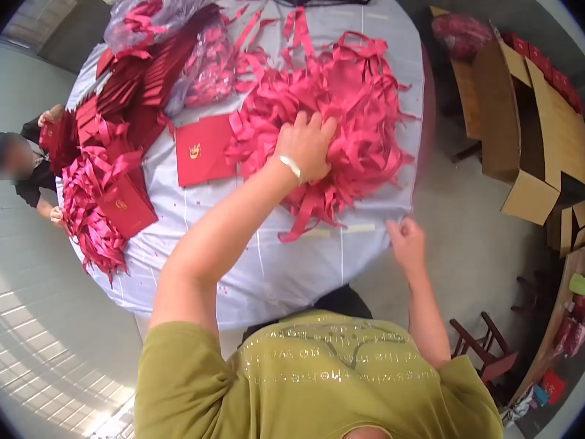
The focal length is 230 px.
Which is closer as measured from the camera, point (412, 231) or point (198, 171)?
point (412, 231)

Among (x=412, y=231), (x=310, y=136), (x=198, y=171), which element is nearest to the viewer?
(x=310, y=136)

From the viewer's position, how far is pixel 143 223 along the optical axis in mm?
473

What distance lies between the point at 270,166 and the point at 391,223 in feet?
0.829

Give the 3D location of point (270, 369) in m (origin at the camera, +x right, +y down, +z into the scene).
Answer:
(-0.023, 0.152, 0.192)

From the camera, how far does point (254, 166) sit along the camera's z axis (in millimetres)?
368

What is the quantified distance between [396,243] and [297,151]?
0.245 meters

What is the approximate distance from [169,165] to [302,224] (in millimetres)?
330

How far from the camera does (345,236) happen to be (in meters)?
0.416

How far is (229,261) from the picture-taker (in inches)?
10.94

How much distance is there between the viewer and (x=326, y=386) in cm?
17.7

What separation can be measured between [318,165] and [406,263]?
236 millimetres

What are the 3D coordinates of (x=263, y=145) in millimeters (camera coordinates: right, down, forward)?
(-48, -123, 358)

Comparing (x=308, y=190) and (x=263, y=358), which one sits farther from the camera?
(x=308, y=190)

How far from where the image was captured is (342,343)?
0.241 meters

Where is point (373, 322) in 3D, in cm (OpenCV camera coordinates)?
(11.3, 14.3, 27.5)

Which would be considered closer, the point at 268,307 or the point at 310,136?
the point at 310,136

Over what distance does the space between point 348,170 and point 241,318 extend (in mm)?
376

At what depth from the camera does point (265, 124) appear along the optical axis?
36.7 cm

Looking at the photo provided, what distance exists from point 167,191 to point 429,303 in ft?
1.939

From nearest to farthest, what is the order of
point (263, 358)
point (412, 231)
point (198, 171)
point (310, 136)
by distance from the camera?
point (263, 358) → point (310, 136) → point (412, 231) → point (198, 171)

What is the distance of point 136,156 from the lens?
0.427 m

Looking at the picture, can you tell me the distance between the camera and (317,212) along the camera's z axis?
0.398 metres
